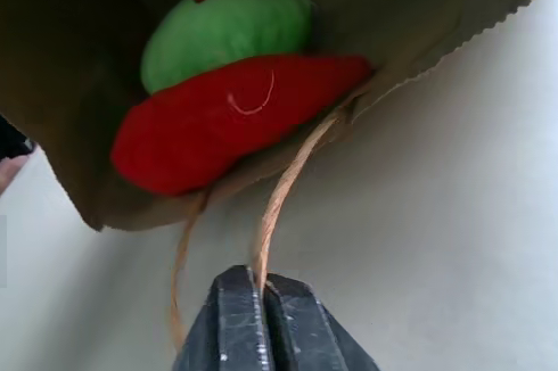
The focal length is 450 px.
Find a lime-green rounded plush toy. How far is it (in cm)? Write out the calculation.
Position in the image: (221, 25)
Edges: (145, 50), (309, 3)
Apparent span = √((309 - 145)² + (50 - 3)²) = 171 px
True span ≈ 7.3 cm
Depth = focal length × true span / apparent span = 450 × 7.3 / 171 = 19.2 cm
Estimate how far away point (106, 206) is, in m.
0.205
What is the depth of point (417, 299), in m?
0.126
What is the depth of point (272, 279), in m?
0.084
